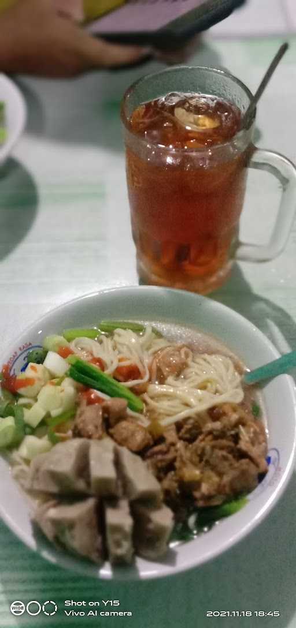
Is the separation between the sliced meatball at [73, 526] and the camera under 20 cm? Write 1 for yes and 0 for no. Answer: 0
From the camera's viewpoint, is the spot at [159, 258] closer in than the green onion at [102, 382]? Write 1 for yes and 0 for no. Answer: 0
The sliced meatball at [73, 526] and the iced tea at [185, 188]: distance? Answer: 215 mm
